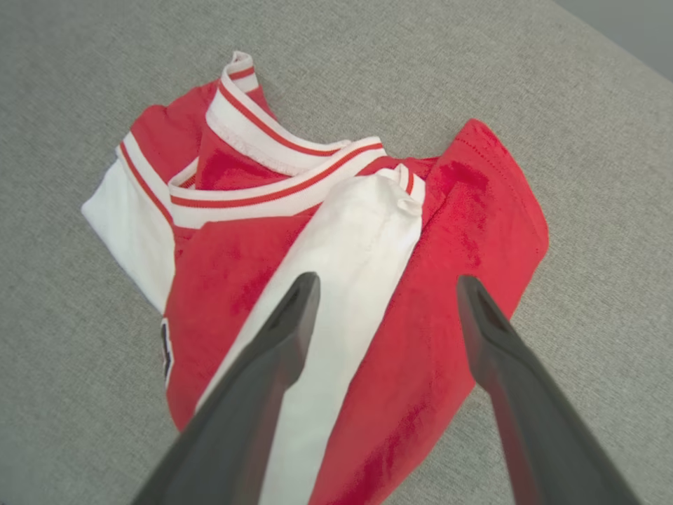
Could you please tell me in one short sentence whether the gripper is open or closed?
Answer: The gripper is open.
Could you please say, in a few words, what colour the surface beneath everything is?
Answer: Plain grey
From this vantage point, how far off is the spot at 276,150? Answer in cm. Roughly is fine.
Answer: About 18 cm.
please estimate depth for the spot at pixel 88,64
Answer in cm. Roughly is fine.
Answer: Its depth is about 22 cm.
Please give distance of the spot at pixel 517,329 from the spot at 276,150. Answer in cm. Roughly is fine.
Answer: Roughly 17 cm.
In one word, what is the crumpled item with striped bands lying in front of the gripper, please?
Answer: Clothing
